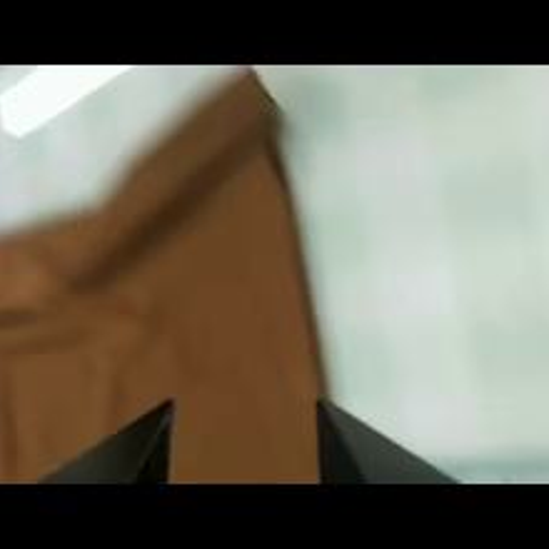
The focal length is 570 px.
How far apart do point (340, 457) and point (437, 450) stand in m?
0.17

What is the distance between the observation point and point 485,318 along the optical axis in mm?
289

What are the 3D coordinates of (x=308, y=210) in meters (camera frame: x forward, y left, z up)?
(0.332, -0.019, 0.036)

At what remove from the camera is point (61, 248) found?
1.409 ft

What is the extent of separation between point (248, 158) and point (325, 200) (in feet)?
0.18

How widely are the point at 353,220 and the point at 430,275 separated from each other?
0.168 ft

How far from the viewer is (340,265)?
12.77 inches

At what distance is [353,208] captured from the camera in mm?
318

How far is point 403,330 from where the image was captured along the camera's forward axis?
31.1cm

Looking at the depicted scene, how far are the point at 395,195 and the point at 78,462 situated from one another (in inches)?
8.68

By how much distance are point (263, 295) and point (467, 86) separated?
0.16m

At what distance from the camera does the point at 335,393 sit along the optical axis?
13.21 inches

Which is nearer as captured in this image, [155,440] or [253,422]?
[155,440]

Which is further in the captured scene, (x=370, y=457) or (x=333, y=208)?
(x=333, y=208)

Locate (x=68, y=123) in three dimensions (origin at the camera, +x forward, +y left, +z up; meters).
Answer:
(0.423, 0.153, 0.112)

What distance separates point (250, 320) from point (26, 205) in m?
0.23

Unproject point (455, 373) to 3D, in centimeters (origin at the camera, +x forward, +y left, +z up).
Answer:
(30.0, -9.3, -5.1)

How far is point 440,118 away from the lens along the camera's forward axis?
29.0 centimetres

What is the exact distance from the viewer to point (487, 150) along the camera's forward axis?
28.1 centimetres

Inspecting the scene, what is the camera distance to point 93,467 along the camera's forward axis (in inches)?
5.24

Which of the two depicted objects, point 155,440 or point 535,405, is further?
point 535,405
